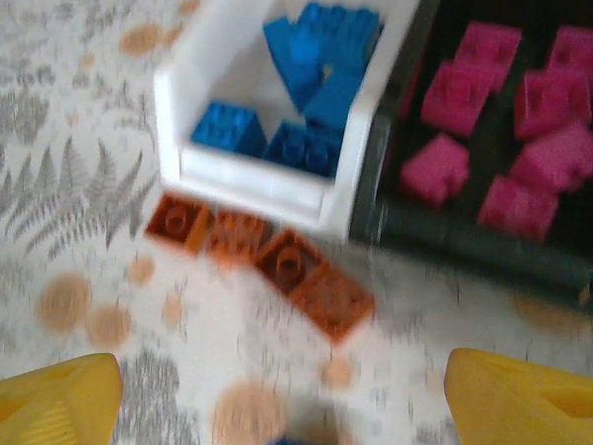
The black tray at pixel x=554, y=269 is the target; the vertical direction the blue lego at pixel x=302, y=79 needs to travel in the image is down.
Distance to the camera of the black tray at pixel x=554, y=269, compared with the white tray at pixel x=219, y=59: closer.
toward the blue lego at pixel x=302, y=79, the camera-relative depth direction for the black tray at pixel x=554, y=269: farther
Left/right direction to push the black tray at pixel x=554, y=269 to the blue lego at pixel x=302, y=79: left.
